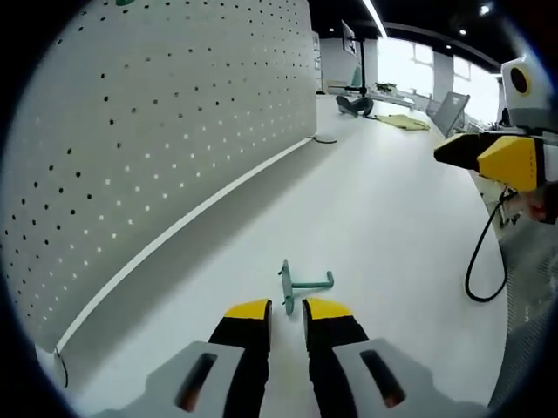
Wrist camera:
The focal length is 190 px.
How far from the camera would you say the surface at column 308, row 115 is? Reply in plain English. Estimated at 365 millimetres.
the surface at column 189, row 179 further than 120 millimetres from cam Yes
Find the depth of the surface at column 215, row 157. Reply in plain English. Depth: 222 millimetres.
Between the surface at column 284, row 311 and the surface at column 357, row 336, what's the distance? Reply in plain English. Just about 76 millimetres.
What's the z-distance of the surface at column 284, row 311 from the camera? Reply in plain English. Around 128 millimetres.
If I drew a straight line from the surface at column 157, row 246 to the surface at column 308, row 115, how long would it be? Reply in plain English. They're about 378 millimetres apart.
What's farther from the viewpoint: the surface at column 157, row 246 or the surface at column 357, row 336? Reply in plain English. The surface at column 157, row 246 is more distant.
